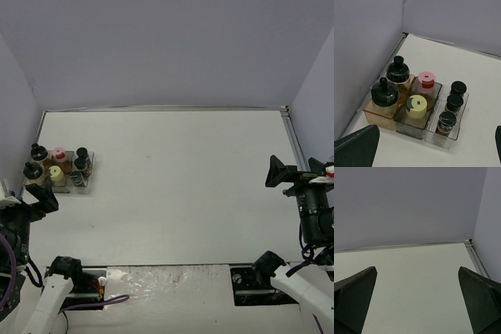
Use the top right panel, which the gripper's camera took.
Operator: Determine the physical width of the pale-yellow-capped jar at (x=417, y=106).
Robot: I'd put it at 4.7 cm.
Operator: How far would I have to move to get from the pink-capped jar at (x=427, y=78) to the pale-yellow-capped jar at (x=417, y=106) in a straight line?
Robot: Straight line: 9.2 cm.
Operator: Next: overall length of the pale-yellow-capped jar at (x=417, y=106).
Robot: Probably 7.6 cm.
